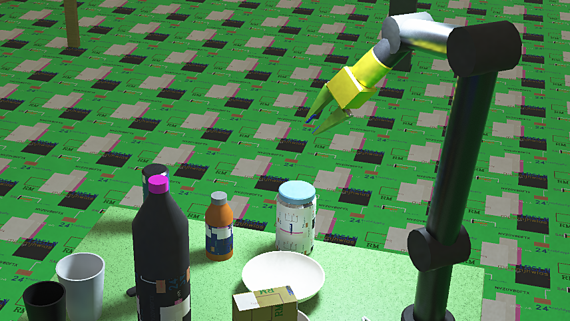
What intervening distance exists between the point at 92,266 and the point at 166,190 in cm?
28.2

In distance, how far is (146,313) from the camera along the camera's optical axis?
1399 millimetres

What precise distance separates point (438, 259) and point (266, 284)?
0.364 m

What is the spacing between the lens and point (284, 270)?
1.637 meters

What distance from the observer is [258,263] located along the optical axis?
64.05 inches

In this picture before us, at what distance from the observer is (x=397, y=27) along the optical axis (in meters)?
1.602

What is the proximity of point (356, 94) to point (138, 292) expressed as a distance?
58.3 centimetres

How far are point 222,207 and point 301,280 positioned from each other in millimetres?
199

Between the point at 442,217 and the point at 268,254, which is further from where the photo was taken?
the point at 268,254

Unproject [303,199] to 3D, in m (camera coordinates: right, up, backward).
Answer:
(0.035, -0.073, -1.625)

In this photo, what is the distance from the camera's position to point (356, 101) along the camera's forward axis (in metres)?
1.715

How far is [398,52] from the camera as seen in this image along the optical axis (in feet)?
5.327

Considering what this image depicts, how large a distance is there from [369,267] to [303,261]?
13.2 centimetres

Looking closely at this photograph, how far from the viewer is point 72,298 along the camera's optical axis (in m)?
1.462

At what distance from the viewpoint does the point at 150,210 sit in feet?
4.338

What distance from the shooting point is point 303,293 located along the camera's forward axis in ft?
5.203

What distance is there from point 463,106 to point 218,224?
572 mm

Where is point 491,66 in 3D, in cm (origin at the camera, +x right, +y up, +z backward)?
(28.1, 12.8, -119.2)

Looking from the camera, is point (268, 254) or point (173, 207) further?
point (268, 254)

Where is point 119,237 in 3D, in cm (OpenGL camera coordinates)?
(-32.8, -15.3, -173.0)
